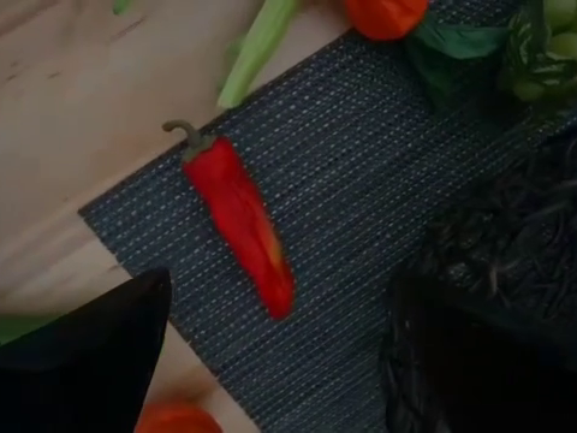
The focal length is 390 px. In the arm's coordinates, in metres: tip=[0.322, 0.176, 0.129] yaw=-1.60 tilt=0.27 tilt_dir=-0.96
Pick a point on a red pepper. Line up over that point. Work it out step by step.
Red pepper: pixel (212, 166)
Where the gripper would land: (229, 217)
Error right in the picture ≈ -0.009 m
Error up in the picture ≈ 0.028 m
Picture right, in the arm's axes = (cos(yaw), sin(yaw)) = (cos(-1.60), sin(-1.60)) = (-0.029, -1.000)
Picture up, in the arm's axes = (-sin(yaw), cos(yaw)) = (1.000, -0.029)
Move = error right * picture right + error up * picture up = -0.009 * (-0.029, -1.000) + 0.028 * (1.000, -0.029) = (0.028, 0.008) m
New position = tip + move = (0.322, 0.176) + (0.028, 0.008) = (0.350, 0.184) m
Length of the move = sqrt(0.028^2 + 0.008^2) = 0.029 m
Lined up to begin with (within 0.02 m)? 0.029 >= 0.02, so no
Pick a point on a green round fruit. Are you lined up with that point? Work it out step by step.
Green round fruit: pixel (570, 46)
Where the gripper would land: (229, 217)
Error right in the picture ≈ 0.183 m
Error up in the picture ≈ 0.092 m
Picture right, in the arm's axes = (cos(yaw), sin(yaw)) = (cos(-1.60), sin(-1.60)) = (-0.029, -1.000)
Picture up, in the arm's axes = (-sin(yaw), cos(yaw)) = (1.000, -0.029)
Move = error right * picture right + error up * picture up = 0.183 * (-0.029, -1.000) + 0.092 * (1.000, -0.029) = (0.087, -0.186) m
New position = tip + move = (0.322, 0.176) + (0.087, -0.186) = (0.409, -0.010) m
Length of the move = sqrt(0.087^2 + (-0.186)^2) = 0.205 m
Lined up (within 0.02 m)? 0.205 >= 0.02, so no
